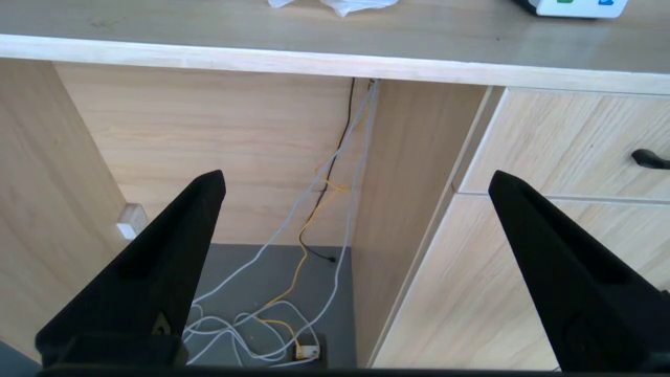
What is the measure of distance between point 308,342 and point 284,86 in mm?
774

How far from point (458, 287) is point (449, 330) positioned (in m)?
0.166

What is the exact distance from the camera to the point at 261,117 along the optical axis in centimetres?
90.0

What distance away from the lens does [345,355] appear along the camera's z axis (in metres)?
1.073

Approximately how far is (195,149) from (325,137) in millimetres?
374

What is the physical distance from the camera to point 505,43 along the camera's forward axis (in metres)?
0.302

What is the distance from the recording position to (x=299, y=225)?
1.215 m

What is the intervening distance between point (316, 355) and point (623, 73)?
1019 mm

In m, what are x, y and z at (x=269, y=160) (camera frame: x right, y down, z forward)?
(-0.182, -0.107, 1.004)

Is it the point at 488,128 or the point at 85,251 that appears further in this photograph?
the point at 85,251

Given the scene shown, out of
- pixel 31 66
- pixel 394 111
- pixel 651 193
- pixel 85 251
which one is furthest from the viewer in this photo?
pixel 85 251

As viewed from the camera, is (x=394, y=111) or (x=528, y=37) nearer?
(x=528, y=37)

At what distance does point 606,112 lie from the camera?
0.335m

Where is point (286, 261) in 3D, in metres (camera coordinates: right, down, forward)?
(-0.165, 0.232, 1.250)

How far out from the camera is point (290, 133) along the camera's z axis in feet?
3.063

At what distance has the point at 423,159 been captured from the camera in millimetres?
493

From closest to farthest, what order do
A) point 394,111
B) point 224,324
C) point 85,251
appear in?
point 394,111, point 85,251, point 224,324

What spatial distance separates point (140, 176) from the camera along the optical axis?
1.059 m

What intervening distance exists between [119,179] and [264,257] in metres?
0.531

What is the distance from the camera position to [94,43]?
274mm

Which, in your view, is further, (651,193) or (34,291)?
(34,291)

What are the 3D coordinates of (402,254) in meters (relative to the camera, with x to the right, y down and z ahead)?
(0.119, 0.097, 0.581)

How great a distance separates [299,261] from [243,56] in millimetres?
1034
